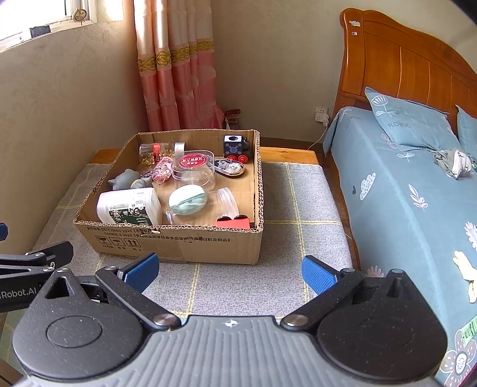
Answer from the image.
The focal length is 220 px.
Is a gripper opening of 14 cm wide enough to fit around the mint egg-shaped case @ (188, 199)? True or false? true
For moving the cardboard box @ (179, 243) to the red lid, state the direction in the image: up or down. up
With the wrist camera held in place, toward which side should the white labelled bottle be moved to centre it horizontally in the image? right
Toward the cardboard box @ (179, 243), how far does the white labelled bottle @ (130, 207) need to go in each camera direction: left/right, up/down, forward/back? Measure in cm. right: 7.1, down: 4.2, back: 1.4
